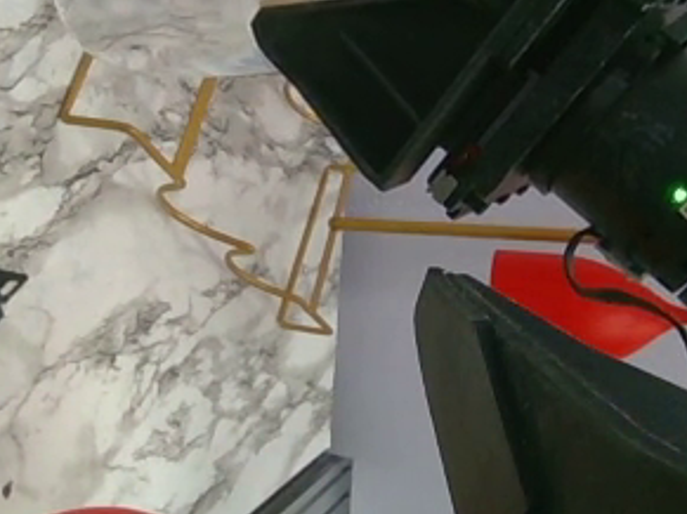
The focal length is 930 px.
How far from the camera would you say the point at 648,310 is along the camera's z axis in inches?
24.56

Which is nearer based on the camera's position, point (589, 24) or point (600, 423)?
point (600, 423)

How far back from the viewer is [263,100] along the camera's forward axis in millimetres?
701

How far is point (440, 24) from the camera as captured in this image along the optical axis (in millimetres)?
275

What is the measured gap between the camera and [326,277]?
87.1 centimetres

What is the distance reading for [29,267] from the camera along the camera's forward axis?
48.0 cm

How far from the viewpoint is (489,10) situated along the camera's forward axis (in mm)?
266

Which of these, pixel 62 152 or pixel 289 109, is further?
pixel 289 109

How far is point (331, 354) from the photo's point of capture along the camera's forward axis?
902mm

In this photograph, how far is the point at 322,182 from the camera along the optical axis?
2.690ft

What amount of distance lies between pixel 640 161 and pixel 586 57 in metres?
0.032

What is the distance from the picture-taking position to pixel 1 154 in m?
0.446

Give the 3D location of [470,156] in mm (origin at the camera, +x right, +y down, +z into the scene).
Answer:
(36, -30, 278)

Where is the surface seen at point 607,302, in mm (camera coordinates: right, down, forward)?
(166, 28, 628)

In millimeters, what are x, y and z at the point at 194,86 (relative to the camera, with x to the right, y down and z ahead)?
(-99, -114, 606)

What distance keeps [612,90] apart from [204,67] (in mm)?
140

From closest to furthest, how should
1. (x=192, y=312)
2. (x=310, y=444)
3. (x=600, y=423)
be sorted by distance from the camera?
1. (x=600, y=423)
2. (x=192, y=312)
3. (x=310, y=444)

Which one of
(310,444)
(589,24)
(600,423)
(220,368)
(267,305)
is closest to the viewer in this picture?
(600,423)

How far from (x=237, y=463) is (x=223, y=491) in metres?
0.026

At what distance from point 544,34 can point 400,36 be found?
0.044 metres

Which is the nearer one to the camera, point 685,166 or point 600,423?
point 600,423

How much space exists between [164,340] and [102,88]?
0.611ft

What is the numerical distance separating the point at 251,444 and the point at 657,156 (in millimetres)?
561
